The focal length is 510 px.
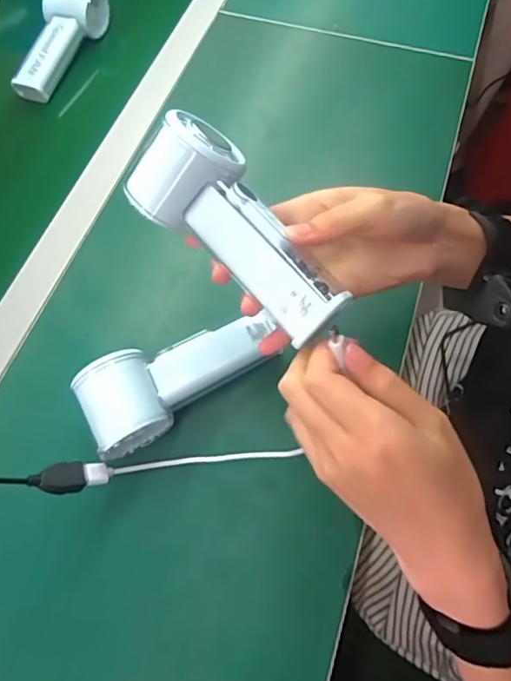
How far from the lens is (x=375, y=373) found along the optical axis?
10.61 inches

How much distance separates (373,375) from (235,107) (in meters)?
0.356

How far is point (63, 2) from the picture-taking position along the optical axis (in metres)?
0.513

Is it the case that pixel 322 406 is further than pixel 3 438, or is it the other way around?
pixel 3 438

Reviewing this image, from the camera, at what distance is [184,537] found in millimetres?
396

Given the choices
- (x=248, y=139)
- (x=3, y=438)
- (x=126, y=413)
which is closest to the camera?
(x=126, y=413)

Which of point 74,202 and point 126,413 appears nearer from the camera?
point 126,413

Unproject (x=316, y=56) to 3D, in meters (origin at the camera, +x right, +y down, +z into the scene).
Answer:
(0.069, -0.317, 0.516)

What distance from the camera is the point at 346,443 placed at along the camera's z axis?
0.856 feet

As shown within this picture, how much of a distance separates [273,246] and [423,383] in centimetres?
36.2

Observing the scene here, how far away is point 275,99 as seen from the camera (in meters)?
0.502

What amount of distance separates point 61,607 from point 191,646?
0.292ft

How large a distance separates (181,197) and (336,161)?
10.78 inches

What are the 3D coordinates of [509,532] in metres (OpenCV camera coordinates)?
(0.171, 0.122, 0.391)

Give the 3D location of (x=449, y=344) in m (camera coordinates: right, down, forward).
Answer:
(0.211, -0.004, 0.581)

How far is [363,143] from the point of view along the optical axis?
19.67 inches

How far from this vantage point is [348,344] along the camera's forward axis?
0.270 m

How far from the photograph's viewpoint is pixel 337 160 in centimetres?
50.2

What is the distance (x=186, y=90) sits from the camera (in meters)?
0.495

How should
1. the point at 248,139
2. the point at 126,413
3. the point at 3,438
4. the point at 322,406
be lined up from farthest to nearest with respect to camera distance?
the point at 248,139
the point at 3,438
the point at 126,413
the point at 322,406

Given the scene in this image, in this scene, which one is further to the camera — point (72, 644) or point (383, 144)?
point (383, 144)

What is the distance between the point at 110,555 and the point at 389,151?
1.392 feet

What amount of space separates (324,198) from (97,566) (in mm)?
292
